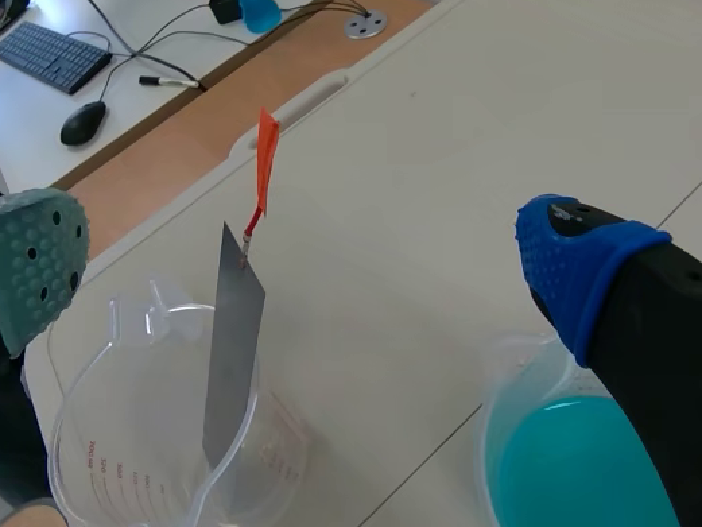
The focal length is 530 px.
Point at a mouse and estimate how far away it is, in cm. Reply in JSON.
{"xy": [81, 126], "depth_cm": 87.2}
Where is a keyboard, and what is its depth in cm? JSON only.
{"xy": [45, 54], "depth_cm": 109.3}
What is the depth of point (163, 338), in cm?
25.0
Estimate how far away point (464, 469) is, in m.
0.25
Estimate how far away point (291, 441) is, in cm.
25.0
